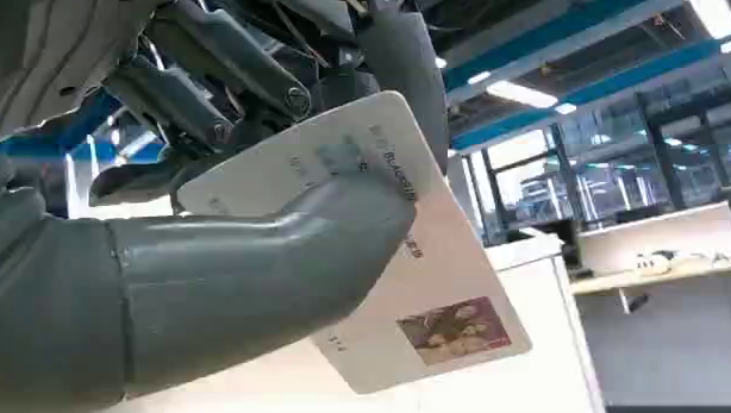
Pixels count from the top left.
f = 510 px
Question: Is point (562, 315) more than 80 centimetres from where the picture was taken? Reply YES or NO.
Answer: NO.

Question: Point (507, 261) from point (570, 321), distance? Use a full sentence.
Answer: The direct distance between point (507, 261) and point (570, 321) works out to 7.0 centimetres.

Question: Now find how far point (537, 248) is from point (562, 315). Use a full sentence.
Answer: Point (562, 315) and point (537, 248) are 4.7 centimetres apart.

Question: Work out how far point (537, 248) is from the camera's viewpoint. Use a full sentence.
Answer: Seen from the camera, point (537, 248) lies at a depth of 32.8 centimetres.

